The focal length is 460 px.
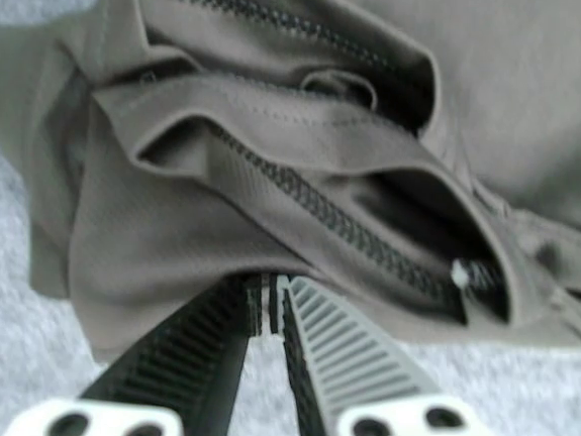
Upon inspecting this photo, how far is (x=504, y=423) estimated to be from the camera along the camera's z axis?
0.18m

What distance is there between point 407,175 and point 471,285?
0.119ft

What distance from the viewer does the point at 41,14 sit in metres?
0.13

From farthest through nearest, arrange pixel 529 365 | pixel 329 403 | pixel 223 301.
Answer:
pixel 529 365, pixel 223 301, pixel 329 403

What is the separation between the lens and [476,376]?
0.561 ft

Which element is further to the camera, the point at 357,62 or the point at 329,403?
the point at 357,62

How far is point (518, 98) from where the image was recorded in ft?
0.42

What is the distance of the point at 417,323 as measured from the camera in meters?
0.13

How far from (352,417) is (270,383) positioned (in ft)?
0.35

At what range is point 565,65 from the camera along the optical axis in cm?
12.5

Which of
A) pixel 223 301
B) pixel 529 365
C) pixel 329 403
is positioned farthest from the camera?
pixel 529 365

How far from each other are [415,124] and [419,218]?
2.6 cm

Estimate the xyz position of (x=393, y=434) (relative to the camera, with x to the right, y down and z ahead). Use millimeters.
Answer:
(15, 32, 69)

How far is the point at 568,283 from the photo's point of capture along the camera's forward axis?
0.457ft

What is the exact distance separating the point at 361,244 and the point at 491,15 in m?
0.07

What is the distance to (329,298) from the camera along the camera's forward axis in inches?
4.34

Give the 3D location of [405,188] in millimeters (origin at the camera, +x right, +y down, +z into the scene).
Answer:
(31, -8, 126)

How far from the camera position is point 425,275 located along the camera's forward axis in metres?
0.13

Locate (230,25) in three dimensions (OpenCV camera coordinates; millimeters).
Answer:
(-15, -49, 116)

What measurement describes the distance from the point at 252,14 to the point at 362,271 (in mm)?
74

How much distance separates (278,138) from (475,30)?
0.198ft

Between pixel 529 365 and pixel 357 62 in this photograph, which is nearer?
pixel 357 62
